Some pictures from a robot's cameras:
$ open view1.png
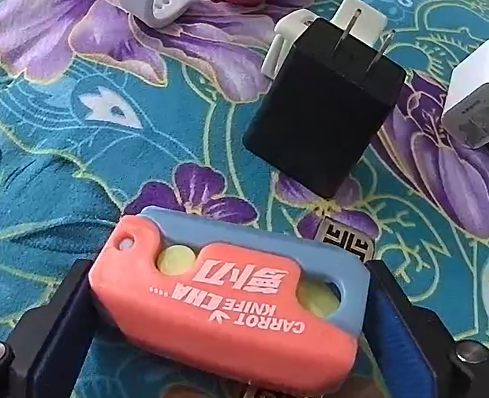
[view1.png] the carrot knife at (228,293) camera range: 10.2 centimeters.
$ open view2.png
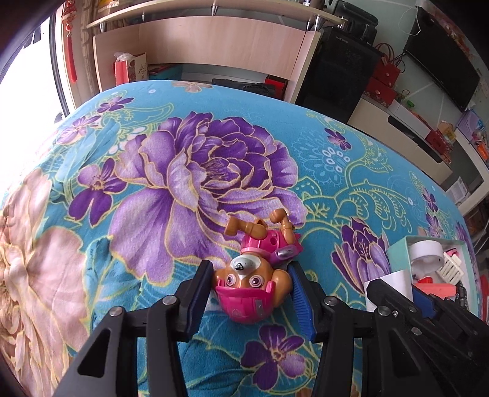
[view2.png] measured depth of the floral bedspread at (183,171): 16.6 centimeters.
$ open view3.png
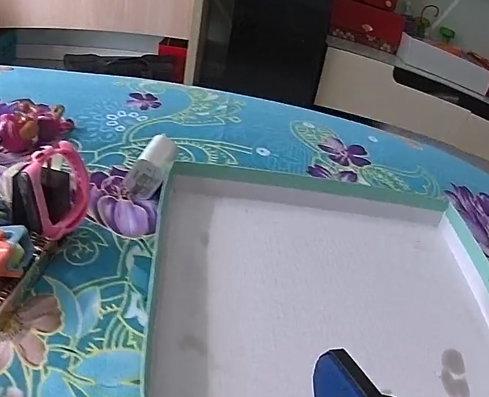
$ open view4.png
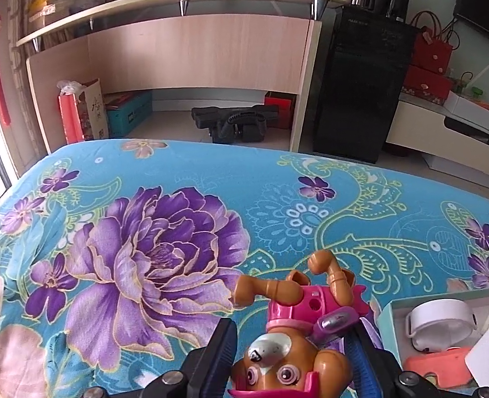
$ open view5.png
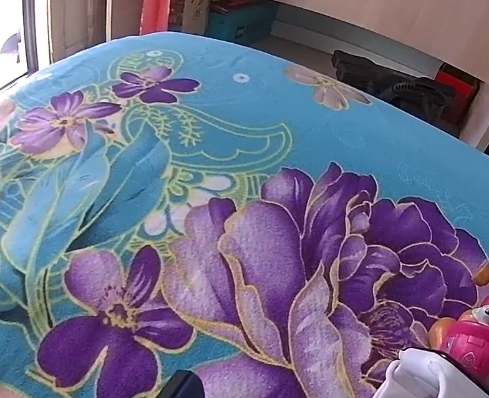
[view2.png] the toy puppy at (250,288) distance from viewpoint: 9.3 centimeters.
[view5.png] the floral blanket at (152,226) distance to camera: 18.7 centimeters.
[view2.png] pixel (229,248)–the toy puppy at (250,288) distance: 4.9 centimeters.
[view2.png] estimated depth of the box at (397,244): 15.2 centimeters.
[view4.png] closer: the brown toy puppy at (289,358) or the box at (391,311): The brown toy puppy.
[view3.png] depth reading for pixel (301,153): 46.0 centimeters.
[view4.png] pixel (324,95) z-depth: 113.3 centimeters.
